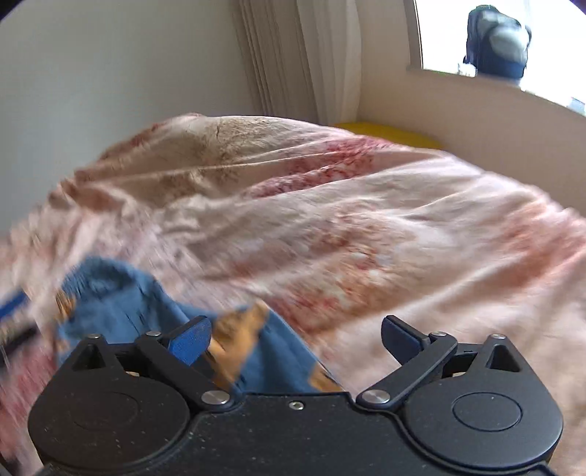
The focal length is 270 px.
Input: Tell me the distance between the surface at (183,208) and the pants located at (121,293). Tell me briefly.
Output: Roughly 15.6 centimetres in a straight line.
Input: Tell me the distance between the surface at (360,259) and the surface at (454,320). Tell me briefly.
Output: Roughly 9.0 centimetres in a straight line.
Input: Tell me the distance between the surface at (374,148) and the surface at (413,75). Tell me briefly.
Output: Roughly 126.3 centimetres in a straight line.
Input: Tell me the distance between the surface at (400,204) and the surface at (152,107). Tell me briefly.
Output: Roughly 196.7 centimetres in a straight line.
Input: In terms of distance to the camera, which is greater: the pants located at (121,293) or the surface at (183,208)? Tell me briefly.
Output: Looks like the surface at (183,208).
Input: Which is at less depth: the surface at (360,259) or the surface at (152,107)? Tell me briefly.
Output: Closer: the surface at (360,259)
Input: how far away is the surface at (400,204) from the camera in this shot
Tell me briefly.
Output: Roughly 25.5 centimetres.
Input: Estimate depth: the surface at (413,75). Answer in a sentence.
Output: It's roughly 113.9 centimetres from the lens.
